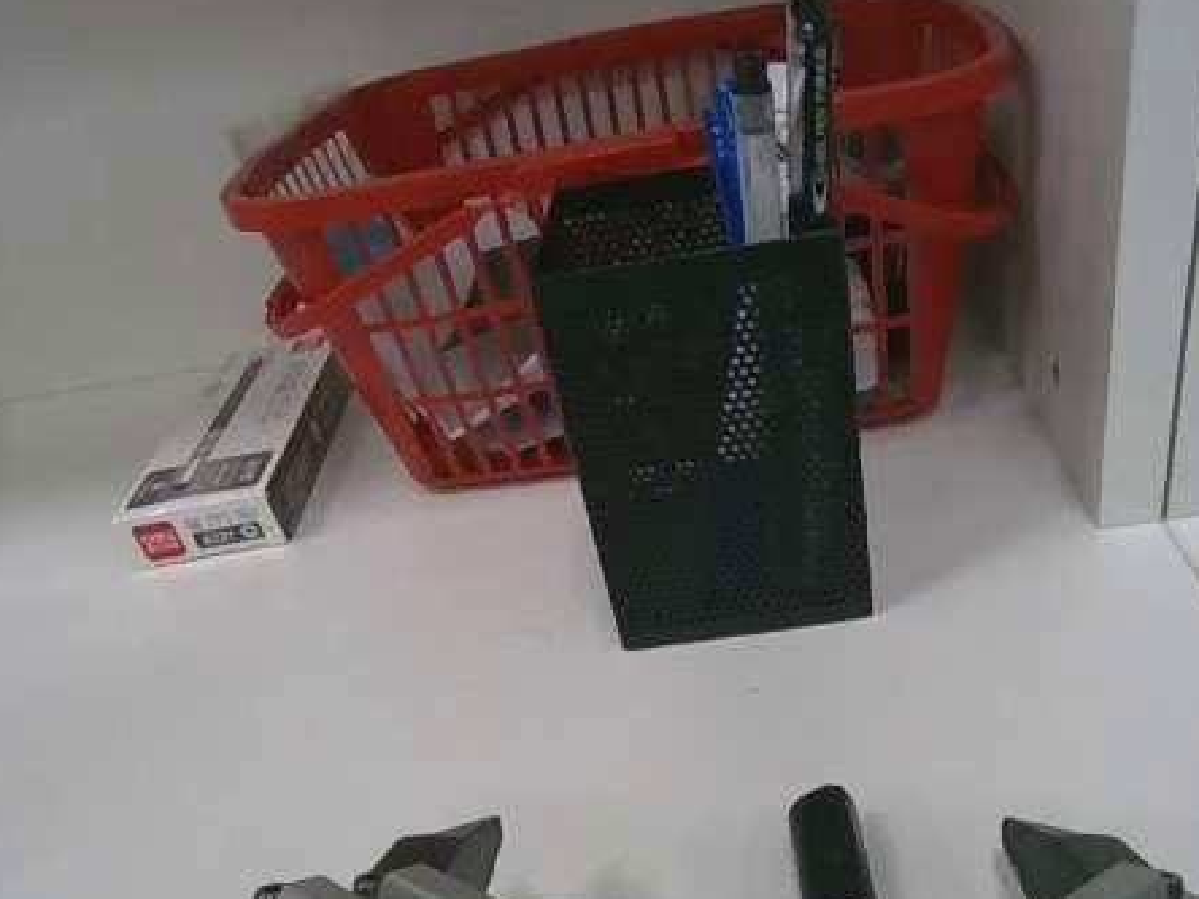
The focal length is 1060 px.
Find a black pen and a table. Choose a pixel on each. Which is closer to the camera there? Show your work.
Black pen: pixel (824, 857), depth ≈ 21.7 cm
Table: pixel (176, 754), depth ≈ 29.8 cm
Depths: 21.7 < 29.8
Closer to the camera: black pen
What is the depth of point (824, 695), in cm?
27.5
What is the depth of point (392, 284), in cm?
32.5
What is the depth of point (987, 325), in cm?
42.0
